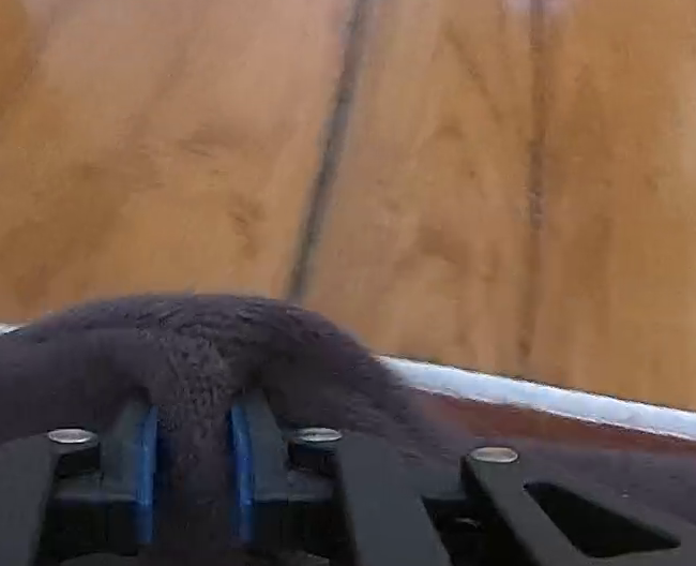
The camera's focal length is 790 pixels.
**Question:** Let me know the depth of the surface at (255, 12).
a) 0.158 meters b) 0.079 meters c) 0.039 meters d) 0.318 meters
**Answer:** d)

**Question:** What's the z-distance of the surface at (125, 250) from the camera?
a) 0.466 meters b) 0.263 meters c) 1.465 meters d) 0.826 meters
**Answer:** b)

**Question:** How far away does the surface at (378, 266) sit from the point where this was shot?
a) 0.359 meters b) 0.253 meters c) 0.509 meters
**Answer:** b)

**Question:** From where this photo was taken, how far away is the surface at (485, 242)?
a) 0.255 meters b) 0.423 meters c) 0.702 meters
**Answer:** a)

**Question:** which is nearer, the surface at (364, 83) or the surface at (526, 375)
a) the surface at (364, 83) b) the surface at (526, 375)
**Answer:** b)

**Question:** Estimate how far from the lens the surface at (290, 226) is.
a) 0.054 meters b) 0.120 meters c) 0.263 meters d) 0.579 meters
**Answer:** c)

